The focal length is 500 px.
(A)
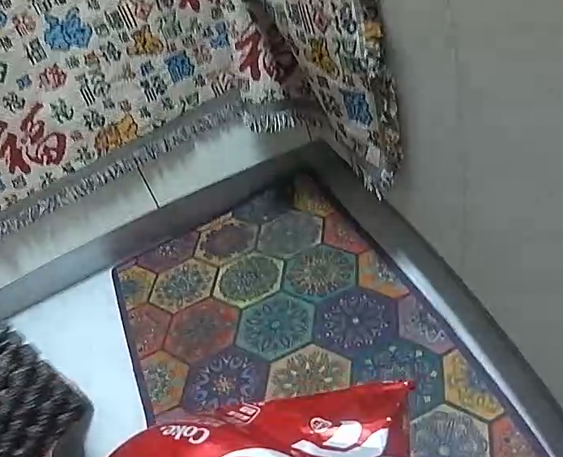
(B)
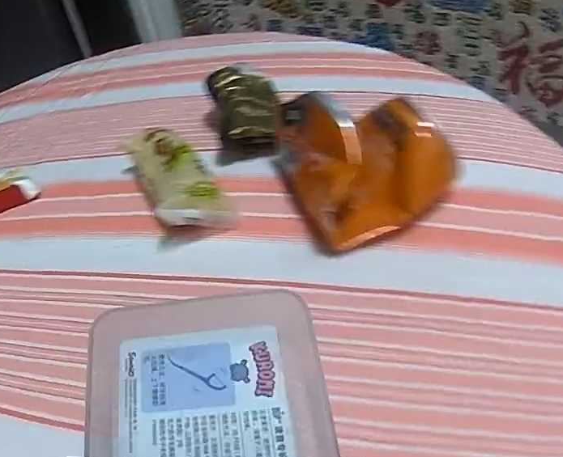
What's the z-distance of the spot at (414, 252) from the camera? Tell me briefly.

It's 23.3 cm away.

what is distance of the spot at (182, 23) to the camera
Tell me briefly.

That's 77.1 cm.

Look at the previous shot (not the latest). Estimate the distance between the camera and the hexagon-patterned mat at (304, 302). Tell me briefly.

Approximately 84.2 cm.

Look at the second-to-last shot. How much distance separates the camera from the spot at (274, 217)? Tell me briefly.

It's about 103.1 cm away.

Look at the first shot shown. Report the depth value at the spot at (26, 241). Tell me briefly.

89.7 cm.

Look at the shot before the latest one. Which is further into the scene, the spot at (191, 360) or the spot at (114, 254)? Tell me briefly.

My answer is the spot at (114, 254).

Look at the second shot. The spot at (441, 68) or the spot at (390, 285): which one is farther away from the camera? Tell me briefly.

That's the spot at (441, 68).

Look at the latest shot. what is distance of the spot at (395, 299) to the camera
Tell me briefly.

About 21.2 cm from the camera.

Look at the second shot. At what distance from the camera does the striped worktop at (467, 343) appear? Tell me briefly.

I'd estimate 19.2 cm.

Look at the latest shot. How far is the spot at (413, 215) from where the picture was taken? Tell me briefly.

Maybe 23.3 cm.

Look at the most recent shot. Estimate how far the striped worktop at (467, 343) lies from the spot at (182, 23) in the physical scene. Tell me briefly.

Looks like 73.6 cm.

